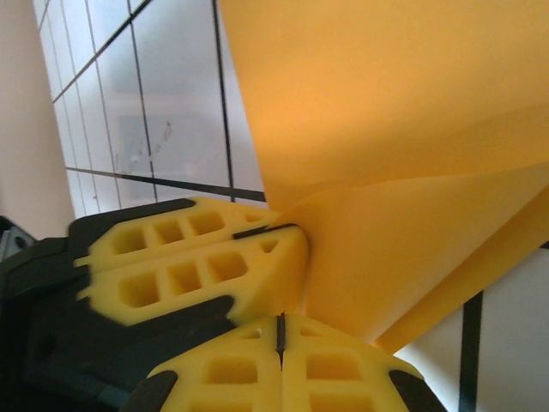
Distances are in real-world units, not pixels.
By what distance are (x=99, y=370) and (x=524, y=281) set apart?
91 millimetres

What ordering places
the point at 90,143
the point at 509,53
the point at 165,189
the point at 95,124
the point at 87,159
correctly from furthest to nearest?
the point at 87,159, the point at 90,143, the point at 95,124, the point at 165,189, the point at 509,53

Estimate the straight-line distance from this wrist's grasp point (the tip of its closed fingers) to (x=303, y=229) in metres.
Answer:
0.033

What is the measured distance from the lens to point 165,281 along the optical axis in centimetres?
9.0

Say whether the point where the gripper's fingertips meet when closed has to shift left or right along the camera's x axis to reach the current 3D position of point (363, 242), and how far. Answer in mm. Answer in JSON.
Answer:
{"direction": "right", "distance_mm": 21}

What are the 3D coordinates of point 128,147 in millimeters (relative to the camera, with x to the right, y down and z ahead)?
(-112, -48, 259)

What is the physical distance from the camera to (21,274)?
9.3cm

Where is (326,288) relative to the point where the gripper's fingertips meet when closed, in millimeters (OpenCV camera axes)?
(14, -10, 11)

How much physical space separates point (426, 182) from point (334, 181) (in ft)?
0.109

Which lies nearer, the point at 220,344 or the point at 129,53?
the point at 220,344

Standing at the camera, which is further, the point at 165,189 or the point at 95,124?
the point at 95,124

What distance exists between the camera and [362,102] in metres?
0.089

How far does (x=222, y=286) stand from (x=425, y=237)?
0.051 m

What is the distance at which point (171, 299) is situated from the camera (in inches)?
3.38

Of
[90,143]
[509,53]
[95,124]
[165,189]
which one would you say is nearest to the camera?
[509,53]

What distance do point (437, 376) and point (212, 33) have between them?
0.472 feet

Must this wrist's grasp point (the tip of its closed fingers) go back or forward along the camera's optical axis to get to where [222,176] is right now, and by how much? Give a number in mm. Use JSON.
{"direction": "forward", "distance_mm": 62}

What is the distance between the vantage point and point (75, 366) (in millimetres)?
75

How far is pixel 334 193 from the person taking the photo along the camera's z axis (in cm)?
9.7

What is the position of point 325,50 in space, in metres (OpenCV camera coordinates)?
(0.015, -0.045, 0.095)

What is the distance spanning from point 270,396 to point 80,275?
2.53 inches

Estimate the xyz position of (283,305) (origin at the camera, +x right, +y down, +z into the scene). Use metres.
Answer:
(0.003, 0.028, 0.100)

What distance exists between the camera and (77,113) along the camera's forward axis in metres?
0.389

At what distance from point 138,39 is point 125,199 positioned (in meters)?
0.137

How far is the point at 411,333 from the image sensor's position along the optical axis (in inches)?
3.50

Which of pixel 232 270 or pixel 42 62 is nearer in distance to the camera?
pixel 232 270

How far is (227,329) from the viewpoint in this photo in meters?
0.081
